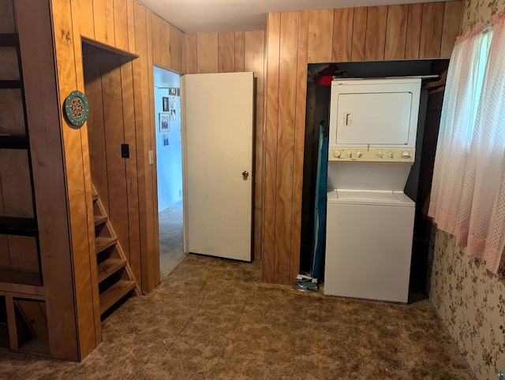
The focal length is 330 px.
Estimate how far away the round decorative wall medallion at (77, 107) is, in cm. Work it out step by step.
Opposite edges: (75, 90), (76, 128)
Physical span: about 21.2 cm
Span in pixels = sqrt((76 - 75)^2 + (128 - 90)^2) = 38 px
Depth = focal length * physical span / span in pixels = 330 * 21.2 / 38 = 184.1 cm
